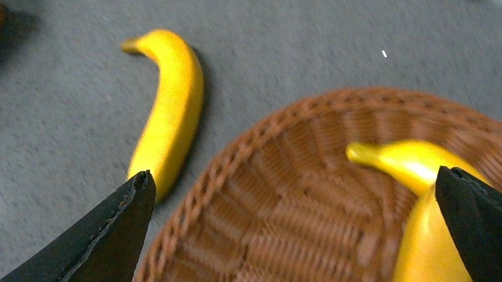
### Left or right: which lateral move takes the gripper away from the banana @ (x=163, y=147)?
Right

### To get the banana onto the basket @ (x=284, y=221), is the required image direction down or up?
Down

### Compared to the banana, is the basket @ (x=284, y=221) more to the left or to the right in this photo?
Right

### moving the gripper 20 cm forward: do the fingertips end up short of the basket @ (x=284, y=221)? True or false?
False

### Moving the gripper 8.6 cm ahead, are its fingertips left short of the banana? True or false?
True

